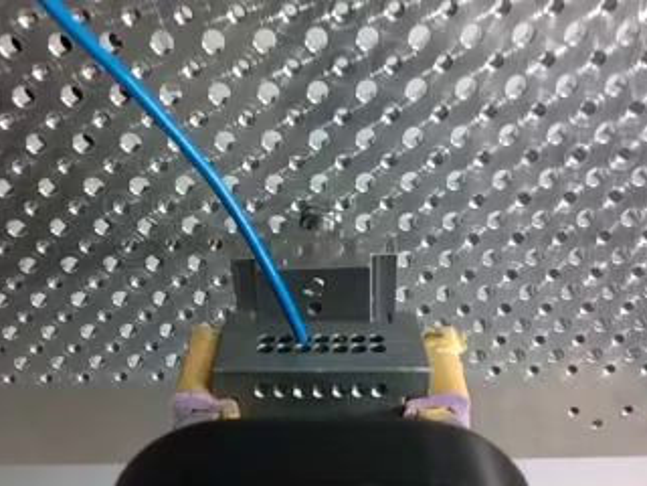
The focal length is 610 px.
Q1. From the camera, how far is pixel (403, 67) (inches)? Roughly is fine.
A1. 10 in.

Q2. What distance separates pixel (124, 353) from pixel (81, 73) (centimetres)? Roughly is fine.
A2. 14 cm.

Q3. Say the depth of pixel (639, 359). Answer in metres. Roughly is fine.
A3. 0.32 m.

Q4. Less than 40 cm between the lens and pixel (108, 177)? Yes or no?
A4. Yes.

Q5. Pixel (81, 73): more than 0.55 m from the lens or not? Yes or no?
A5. No.

